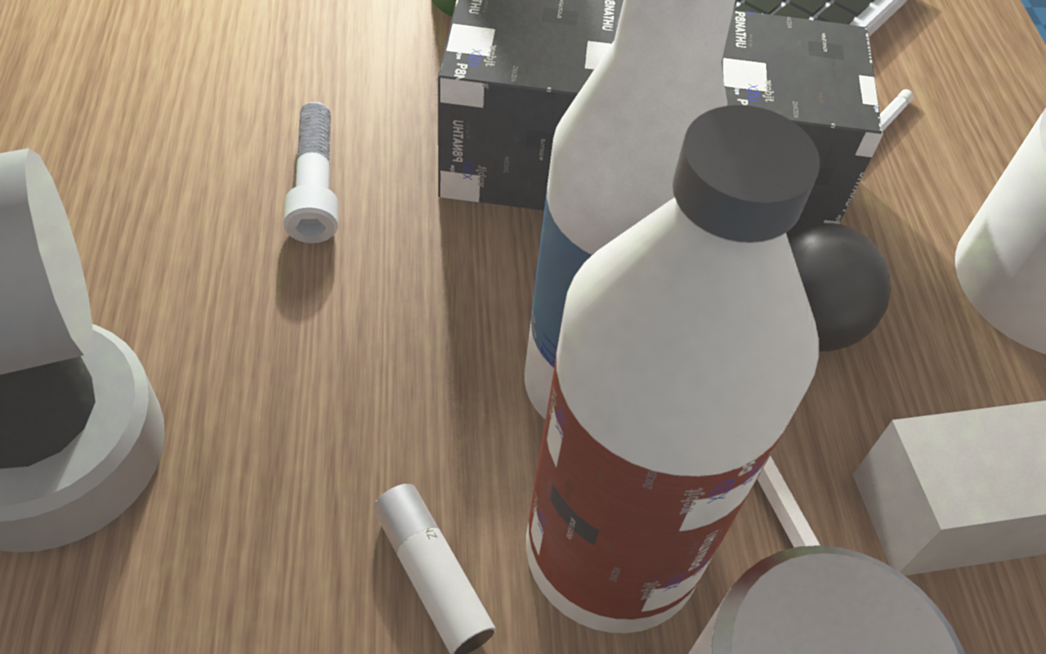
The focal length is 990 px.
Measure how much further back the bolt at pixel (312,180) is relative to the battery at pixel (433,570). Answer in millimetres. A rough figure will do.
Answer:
105
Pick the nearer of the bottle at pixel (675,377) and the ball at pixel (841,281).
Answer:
bottle
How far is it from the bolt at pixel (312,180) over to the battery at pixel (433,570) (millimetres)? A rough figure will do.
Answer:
200
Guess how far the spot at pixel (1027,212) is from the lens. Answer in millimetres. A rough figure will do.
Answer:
428
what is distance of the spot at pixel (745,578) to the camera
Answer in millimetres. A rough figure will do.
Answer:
260
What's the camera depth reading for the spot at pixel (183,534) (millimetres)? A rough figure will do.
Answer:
381
